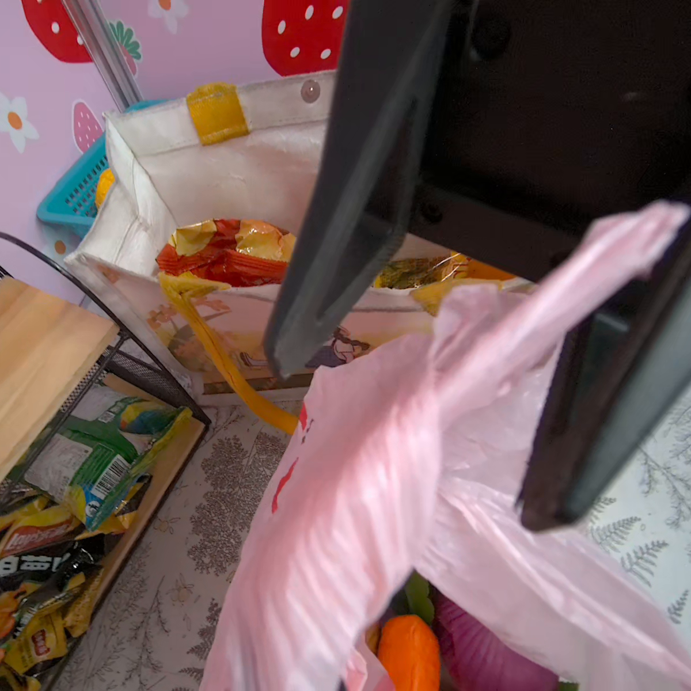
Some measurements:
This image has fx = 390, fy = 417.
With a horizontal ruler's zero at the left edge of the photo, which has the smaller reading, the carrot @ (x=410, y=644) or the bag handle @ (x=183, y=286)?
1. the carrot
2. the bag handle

2. the bag handle

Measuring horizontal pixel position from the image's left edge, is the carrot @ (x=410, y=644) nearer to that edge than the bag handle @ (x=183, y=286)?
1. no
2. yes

1. no

